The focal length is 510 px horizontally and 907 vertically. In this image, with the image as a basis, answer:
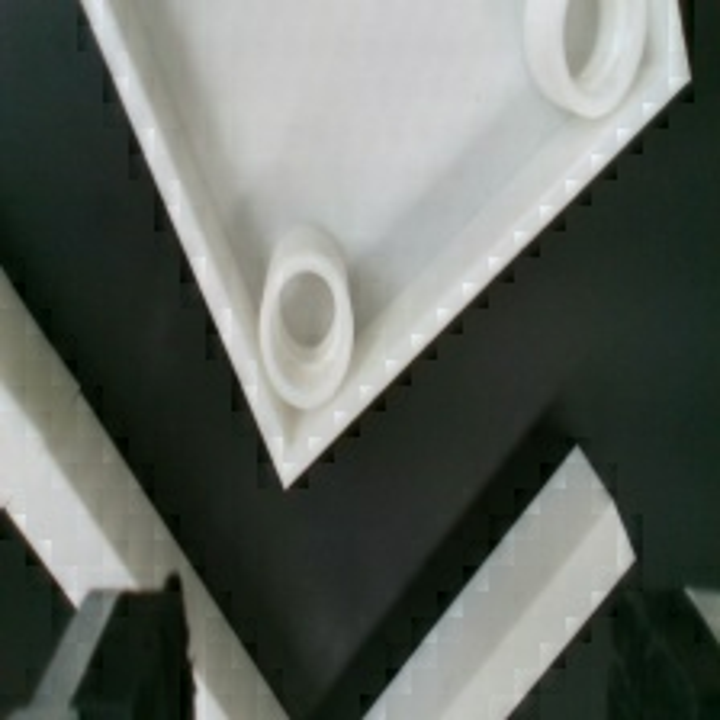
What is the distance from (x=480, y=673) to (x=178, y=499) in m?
0.134

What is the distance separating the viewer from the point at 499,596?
21.8 centimetres

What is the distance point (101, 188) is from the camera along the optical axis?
187 millimetres

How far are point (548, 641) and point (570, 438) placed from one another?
2.01 inches

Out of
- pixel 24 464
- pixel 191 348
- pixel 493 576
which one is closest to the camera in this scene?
pixel 24 464

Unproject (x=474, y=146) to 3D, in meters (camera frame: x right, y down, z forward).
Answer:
(0.042, -0.046, 0.197)

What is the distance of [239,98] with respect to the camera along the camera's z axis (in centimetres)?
18.4

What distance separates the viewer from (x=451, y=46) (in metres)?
0.189

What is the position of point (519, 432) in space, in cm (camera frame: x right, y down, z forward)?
(6.8, 1.9, 22.5)

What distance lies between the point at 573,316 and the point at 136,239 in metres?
0.178

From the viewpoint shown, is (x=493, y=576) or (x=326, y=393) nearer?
(x=326, y=393)

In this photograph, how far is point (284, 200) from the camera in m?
0.193

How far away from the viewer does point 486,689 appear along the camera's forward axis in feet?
0.713

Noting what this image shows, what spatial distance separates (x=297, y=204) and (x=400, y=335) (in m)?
0.048

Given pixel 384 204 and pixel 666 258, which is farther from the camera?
pixel 666 258

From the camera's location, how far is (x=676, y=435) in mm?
236

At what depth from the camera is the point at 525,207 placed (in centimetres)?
18.4

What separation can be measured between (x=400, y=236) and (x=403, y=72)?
0.114ft

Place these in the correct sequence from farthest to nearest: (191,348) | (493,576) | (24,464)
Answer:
(493,576) > (191,348) > (24,464)

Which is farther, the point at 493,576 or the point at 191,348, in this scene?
the point at 493,576

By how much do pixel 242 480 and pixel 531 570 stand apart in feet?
0.406

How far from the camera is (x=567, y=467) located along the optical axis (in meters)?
0.223

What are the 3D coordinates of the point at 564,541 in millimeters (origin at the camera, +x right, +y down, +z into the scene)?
(83, 44, 212)
